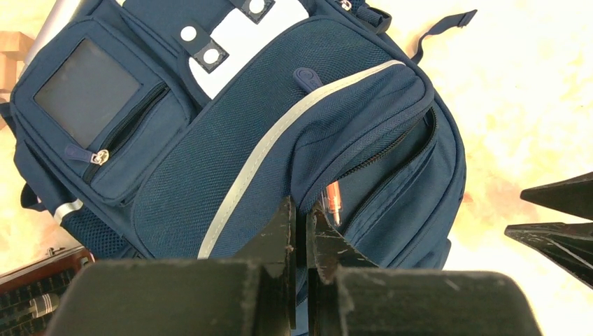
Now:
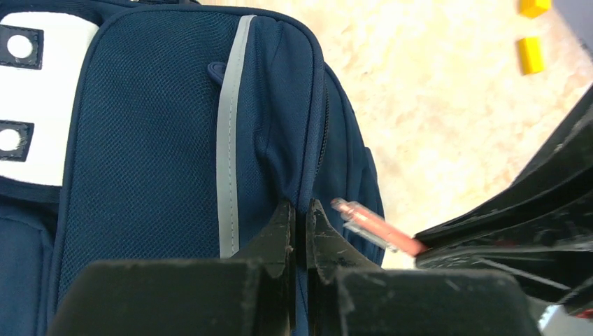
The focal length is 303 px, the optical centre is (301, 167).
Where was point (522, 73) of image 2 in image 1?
out of view
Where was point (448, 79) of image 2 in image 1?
out of view
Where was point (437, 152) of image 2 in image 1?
out of view
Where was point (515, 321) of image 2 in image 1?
on the gripper
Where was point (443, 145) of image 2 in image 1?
out of view
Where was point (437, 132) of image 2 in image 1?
out of view
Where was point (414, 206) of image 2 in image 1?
out of view
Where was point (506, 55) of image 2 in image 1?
out of view
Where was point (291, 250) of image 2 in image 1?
on the gripper
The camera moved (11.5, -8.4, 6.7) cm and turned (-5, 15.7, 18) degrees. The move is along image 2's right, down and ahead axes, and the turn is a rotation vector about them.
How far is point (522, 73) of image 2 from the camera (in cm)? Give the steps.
Match in image 1: out of view, so can't triangulate
Depth by eye ≈ 42.9 cm
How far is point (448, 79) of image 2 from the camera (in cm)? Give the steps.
Match in image 1: out of view, so can't triangulate
Depth by eye ≈ 39.9 cm
